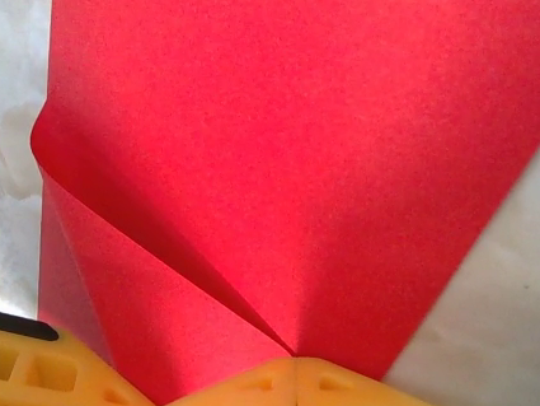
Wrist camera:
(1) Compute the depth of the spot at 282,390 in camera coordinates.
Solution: Looks like 7.7 centimeters.
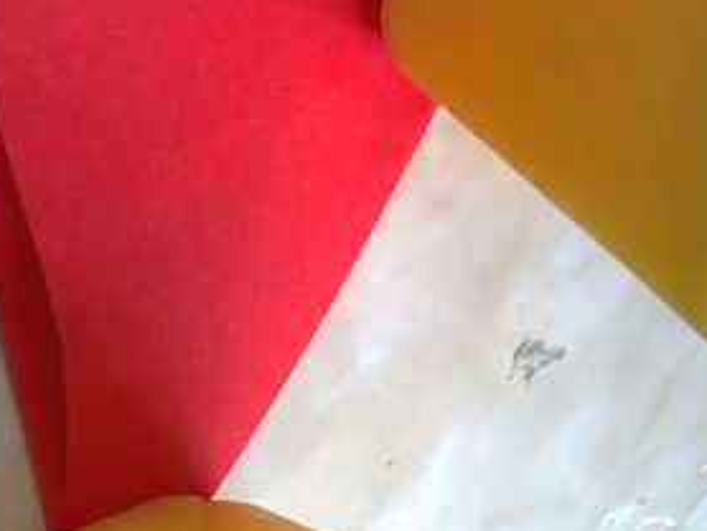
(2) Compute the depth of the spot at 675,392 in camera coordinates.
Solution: Looks like 16.8 centimeters.
